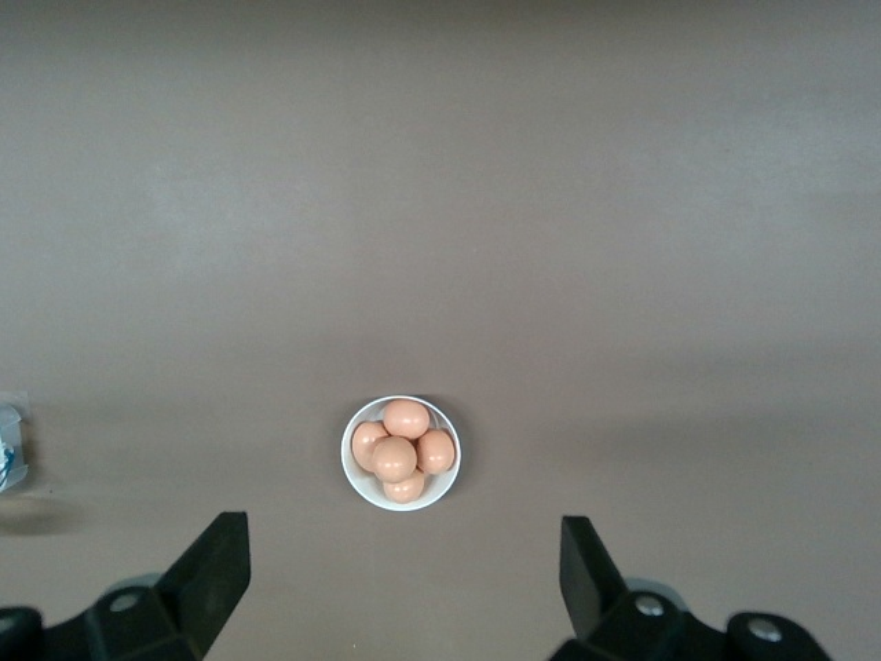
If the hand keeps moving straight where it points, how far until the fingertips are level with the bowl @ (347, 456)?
About 14.3 in, forward only.
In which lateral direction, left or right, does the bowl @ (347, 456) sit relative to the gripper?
I'm going with left.
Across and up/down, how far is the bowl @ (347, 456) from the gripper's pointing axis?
It's 3.3 in to the left and 4.2 in down.
